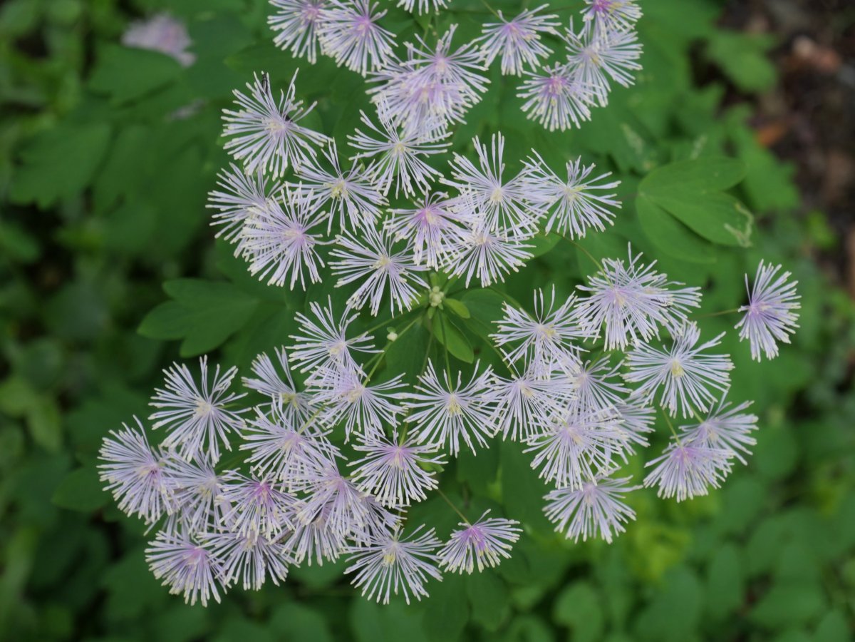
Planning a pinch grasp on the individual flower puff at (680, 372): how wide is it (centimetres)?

2.0

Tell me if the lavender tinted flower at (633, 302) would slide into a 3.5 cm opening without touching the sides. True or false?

True.

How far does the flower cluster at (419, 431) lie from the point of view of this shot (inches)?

8.4

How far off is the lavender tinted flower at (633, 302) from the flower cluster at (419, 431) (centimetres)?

4.6

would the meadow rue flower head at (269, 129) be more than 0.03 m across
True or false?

False.

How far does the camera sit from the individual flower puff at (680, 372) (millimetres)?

210

